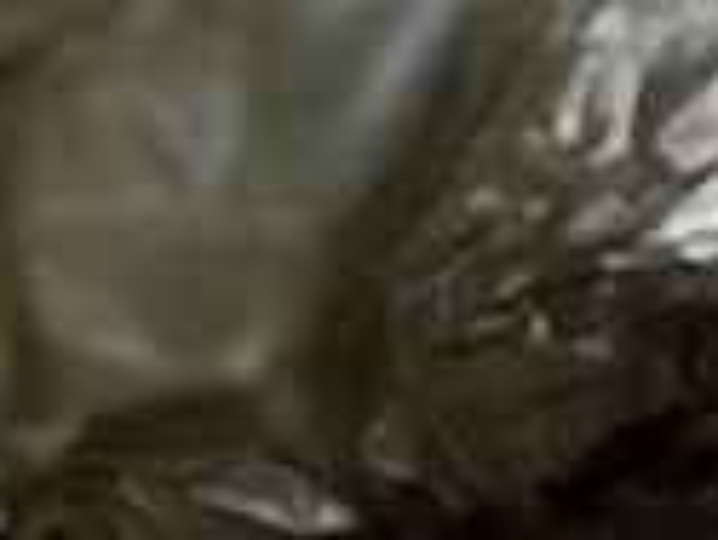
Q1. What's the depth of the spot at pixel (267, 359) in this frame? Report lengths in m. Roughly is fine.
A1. From the lens, the spot at pixel (267, 359) is about 0.12 metres away.

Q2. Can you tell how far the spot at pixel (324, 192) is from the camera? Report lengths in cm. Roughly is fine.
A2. From the lens, the spot at pixel (324, 192) is about 12 centimetres away.

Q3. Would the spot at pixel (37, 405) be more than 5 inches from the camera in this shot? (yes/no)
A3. No.

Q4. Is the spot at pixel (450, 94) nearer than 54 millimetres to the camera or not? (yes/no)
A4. No.

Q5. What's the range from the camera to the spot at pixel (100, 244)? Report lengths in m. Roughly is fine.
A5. Looking through the camera, the spot at pixel (100, 244) is about 0.10 metres away.

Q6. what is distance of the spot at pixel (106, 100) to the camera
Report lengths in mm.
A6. From where the picture was taken, the spot at pixel (106, 100) is about 98 millimetres away.

